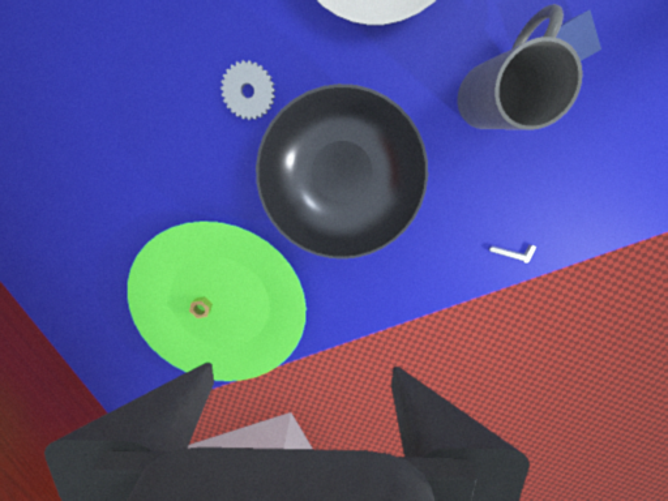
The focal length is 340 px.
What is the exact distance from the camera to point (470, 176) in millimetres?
421

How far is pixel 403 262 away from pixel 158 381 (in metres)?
0.426

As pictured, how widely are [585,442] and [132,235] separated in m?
2.053

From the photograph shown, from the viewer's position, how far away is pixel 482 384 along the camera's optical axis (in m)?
1.504

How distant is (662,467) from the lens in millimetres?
1633

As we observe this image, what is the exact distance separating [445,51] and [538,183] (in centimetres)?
19.2

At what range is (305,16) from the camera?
0.370m

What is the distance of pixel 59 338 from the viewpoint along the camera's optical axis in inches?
20.51

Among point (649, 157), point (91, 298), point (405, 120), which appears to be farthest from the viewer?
point (91, 298)

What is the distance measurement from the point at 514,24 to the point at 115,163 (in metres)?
0.490

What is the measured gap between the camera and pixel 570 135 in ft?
1.316

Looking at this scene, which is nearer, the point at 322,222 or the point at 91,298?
the point at 322,222

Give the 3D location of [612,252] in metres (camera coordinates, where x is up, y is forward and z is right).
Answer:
(-0.007, 1.283, 1.044)

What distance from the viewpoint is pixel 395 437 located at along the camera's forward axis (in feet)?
5.325

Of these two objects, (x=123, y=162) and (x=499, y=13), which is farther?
(x=123, y=162)

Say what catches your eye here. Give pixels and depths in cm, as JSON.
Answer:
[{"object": "hex key", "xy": [513, 253], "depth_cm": 44.4}, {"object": "nut", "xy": [197, 309], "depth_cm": 48.6}, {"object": "plate", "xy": [236, 291], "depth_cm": 48.0}, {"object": "mug", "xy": [525, 81], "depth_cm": 36.9}, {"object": "bowl", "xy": [342, 171], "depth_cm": 42.0}, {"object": "gear", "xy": [238, 84], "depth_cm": 38.6}]

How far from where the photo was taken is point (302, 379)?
152.5 centimetres

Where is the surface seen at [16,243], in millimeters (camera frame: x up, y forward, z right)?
(10, 470, -436)
